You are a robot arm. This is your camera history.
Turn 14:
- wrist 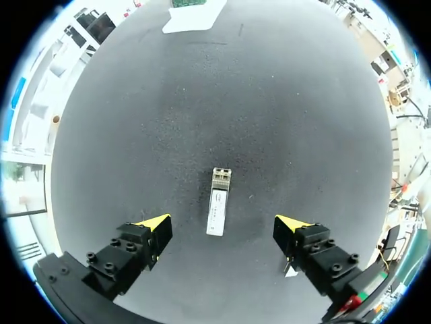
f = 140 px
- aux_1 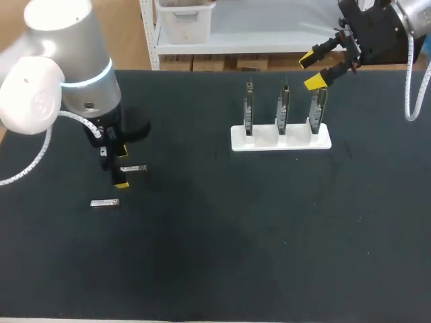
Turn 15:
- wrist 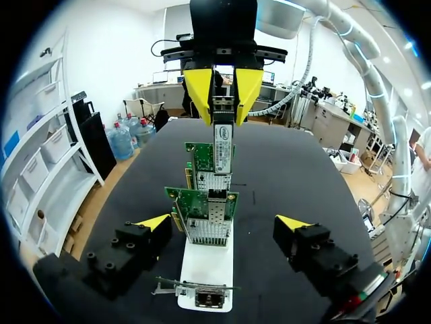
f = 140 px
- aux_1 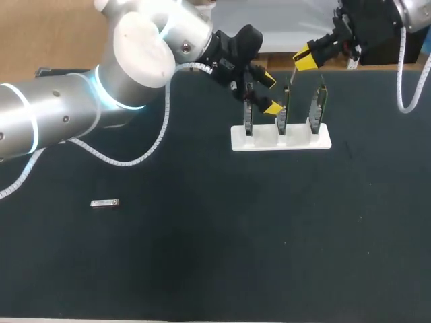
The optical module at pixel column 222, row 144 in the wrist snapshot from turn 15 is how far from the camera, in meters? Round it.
Approximately 0.11 m.

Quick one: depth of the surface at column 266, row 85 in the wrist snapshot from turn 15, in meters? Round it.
It's 2.09 m away.

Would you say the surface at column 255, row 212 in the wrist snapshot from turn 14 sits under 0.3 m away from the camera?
yes

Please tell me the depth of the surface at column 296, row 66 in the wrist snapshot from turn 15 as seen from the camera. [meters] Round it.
Estimated at 2.04 m.

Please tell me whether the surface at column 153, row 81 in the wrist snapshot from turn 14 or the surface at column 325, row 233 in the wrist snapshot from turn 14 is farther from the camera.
That would be the surface at column 153, row 81 in the wrist snapshot from turn 14.

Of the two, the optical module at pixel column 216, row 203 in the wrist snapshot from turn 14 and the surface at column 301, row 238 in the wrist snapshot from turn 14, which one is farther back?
The optical module at pixel column 216, row 203 in the wrist snapshot from turn 14, I'd say.

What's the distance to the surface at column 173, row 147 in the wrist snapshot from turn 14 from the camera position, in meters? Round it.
About 0.12 m.

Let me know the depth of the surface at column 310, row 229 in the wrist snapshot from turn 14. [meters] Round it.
Around 0.07 m.

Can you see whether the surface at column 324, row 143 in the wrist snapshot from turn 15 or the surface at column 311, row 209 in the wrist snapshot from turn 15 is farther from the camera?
The surface at column 324, row 143 in the wrist snapshot from turn 15 is the more distant one.

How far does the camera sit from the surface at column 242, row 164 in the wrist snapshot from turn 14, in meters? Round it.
0.12 m or so.

